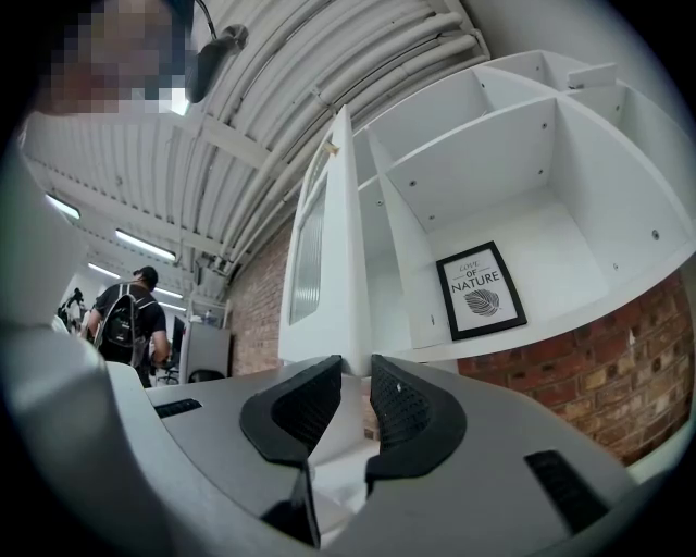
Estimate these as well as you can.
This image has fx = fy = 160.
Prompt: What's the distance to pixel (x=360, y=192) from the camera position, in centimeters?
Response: Approx. 32.4 cm

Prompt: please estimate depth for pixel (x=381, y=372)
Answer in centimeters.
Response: Approx. 9.3 cm

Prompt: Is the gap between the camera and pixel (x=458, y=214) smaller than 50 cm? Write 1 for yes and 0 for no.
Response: 1

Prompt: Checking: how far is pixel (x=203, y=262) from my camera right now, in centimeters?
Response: Approx. 250.4 cm

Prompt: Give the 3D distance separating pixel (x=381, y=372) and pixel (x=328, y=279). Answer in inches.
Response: Approx. 3.5 in

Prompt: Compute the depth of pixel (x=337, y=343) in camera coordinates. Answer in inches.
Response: Approx. 4.8 in

